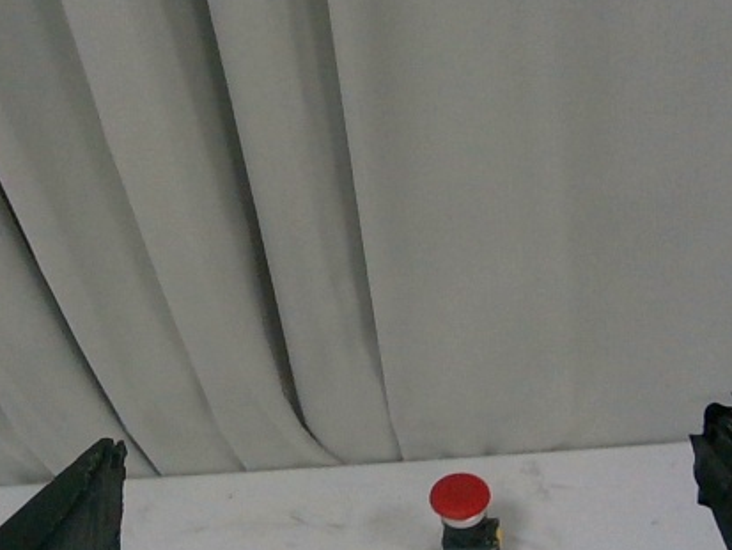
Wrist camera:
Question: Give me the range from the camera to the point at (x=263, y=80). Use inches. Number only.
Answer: 16.8

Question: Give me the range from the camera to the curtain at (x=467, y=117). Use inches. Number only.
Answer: 17.1

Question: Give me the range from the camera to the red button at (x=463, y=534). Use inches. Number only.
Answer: 18.4

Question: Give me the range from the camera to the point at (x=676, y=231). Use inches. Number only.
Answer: 18.0

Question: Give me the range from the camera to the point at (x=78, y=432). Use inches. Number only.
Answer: 24.4

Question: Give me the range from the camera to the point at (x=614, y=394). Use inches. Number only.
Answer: 21.0

